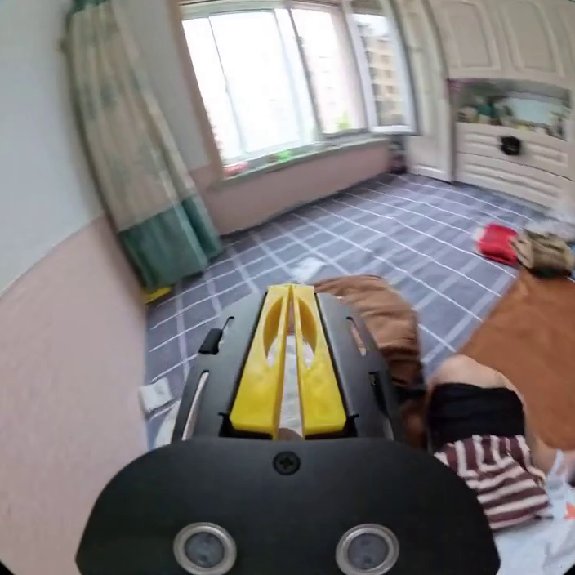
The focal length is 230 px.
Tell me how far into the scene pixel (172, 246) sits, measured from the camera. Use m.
Around 1.650 m.
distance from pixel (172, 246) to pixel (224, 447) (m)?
Around 1.861 m.
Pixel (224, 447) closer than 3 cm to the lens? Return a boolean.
False
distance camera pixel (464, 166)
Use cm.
Around 199.5 cm.
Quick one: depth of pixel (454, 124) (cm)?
Around 180.9 cm.
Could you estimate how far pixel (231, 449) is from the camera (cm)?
Around 5.0 cm.
